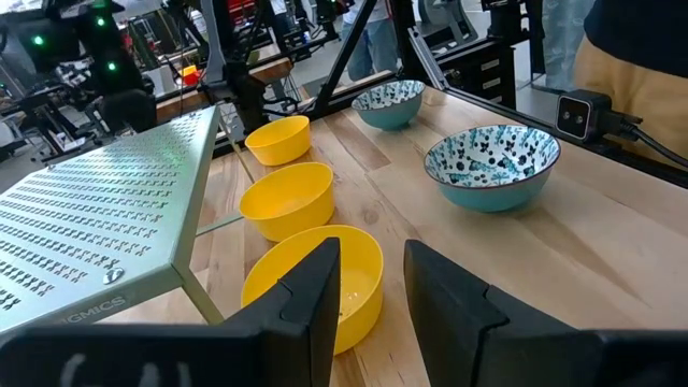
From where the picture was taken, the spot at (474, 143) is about 39.7 cm away.
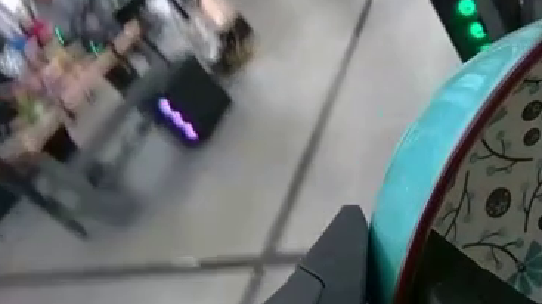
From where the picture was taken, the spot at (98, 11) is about 378.5 cm away.
